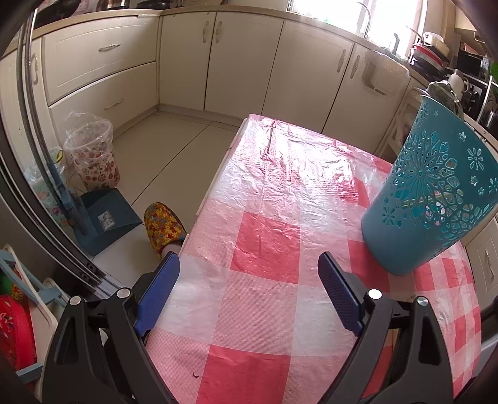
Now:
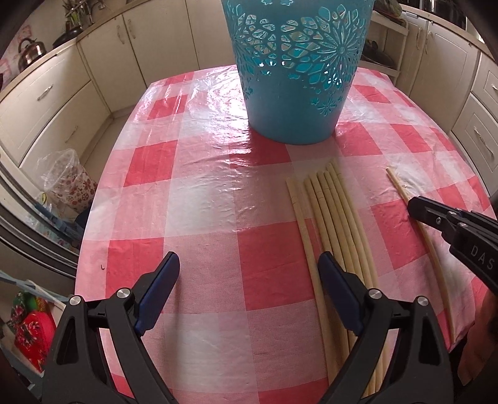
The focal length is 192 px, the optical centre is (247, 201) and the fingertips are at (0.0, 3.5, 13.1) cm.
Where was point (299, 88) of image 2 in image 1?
[434, 245]
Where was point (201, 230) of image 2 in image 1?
[326, 352]
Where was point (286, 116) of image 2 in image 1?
[408, 257]
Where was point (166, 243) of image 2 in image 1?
[292, 362]
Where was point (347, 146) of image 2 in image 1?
[419, 281]
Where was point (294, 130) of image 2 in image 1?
[403, 266]
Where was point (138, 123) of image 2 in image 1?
[243, 170]
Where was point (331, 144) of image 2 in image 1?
[411, 278]
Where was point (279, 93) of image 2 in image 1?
[420, 242]
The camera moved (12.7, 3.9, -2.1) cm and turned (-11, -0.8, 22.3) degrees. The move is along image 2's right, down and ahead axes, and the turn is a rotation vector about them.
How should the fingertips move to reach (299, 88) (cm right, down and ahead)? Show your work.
In image 1: (434, 245)
Lens distortion: too large to triangulate
Depth ≈ 12.3 cm
Right of the camera ≈ 4.0 cm
Down from the camera ≈ -8.6 cm
Offset = (right, down, depth) - fingertips = (4.0, -8.6, 12.3) - (0.0, 3.5, 13.1) = (4.0, -12.1, -0.8) cm
Between the fingers? no
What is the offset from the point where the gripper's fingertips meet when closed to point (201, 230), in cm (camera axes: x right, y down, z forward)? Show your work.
In image 1: (326, 352)
Lens distortion: too large to triangulate
Depth ≈ 13.6 cm
Right of the camera = (x - centre x) · depth / focal length = (201 - 247) · 13.6 / 192 = -3.3 cm
Down from the camera = (y - centre y) · depth / focal length = (230 - 201) · 13.6 / 192 = 2.1 cm
Offset = (right, down, depth) - fingertips = (-3.3, 2.1, 13.6) - (0.0, 3.5, 13.1) = (-3.3, -1.4, 0.5) cm
Between the fingers? maybe
